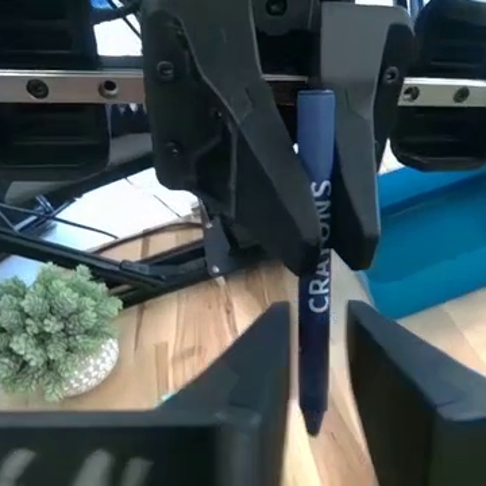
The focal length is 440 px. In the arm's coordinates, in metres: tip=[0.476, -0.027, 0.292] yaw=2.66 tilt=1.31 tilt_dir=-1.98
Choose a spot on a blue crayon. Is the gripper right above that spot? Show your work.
Blue crayon: pixel (316, 270)
Going straight down, the gripper lands at: (324, 319)
Gap right in the image ≈ 0.002 m
Gap up in the image ≈ -0.001 m
Image right, in the arm's axes = (cos(yaw), sin(yaw)) = (cos(2.66), sin(2.66)) = (-0.886, 0.463)
Image up, in the arm's axes = (-sin(yaw), cos(yaw)) = (-0.463, -0.886)
Move = gap right × image right + gap up × image up = 0.002 × (-0.886, 0.463) + (-0.001) × (-0.463, -0.886) = (-0.001, 0.002) m
New position = tip + move = (0.476, -0.027) + (-0.001, 0.002) = (0.475, -0.025) m
Distance to move = √((-0.001)² + 0.002²) = 0.002 m
Lined up (within 0.02 m)? 0.002 < 0.02, so yes
